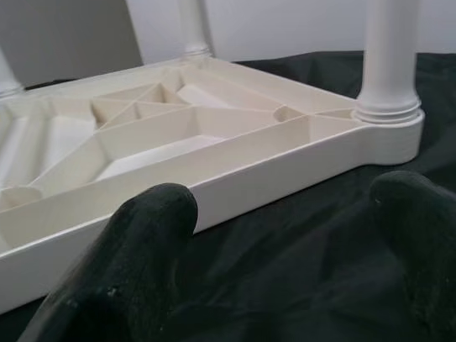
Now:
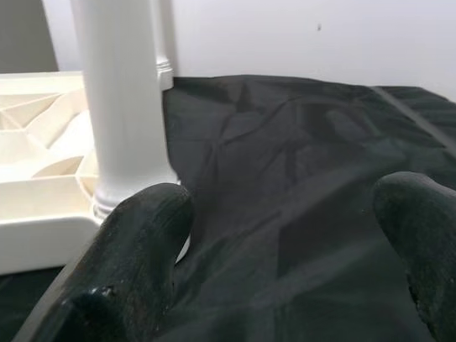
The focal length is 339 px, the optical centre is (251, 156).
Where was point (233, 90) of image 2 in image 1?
[309, 72]
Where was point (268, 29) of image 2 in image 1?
[348, 2]
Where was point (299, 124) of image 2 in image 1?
hidden
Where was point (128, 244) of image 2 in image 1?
on the gripper
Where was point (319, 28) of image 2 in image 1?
out of view
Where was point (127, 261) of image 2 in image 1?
on the gripper
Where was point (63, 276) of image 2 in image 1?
on the gripper
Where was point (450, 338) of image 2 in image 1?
on the gripper
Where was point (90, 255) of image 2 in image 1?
on the gripper
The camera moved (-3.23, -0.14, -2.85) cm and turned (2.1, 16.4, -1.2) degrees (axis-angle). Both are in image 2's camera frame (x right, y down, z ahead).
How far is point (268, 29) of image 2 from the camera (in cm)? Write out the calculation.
In image 1: (348, 2)
Lens distortion: small
Without the rotation = (348, 2) rotated by (-2.1, -16.4, 1.2) degrees = (251, 23)
Disparity in x = 251 - 268 = -17 px
Pixels from centre = 251 - 251 = 0 px
Depth = (focal length * move right - pixels from centre * move ahead) / disparity = (339 * (-3.23) - 0 * (-2.85)) / (-17) = (-1094.97 - 0) / (-17) = -1094.97 / (-17) = 64.4 cm
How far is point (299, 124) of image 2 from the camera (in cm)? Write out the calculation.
In image 1: hidden, so can't triangulate
Depth ≈ 42.1 cm
